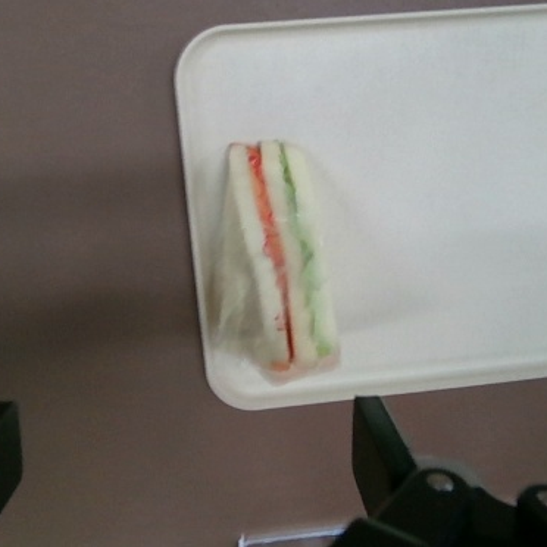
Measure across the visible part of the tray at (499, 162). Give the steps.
Actual size ≈ 27.4 cm
Edge pixels: (450, 11), (477, 385)
Size in pixels = √((477 - 450)² + (385 - 11)²) = 375 px
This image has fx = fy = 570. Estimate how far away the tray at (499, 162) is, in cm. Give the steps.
Depth = focal length · actual size / size in pixels = 570 · 27.4 / 375 = 41.6 cm
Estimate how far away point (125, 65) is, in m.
0.367
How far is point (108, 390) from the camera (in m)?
0.414
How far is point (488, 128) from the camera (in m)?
0.392
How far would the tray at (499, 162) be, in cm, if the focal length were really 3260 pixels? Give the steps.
Depth = focal length · actual size / size in pixels = 3260 · 27.4 / 375 = 238.2 cm
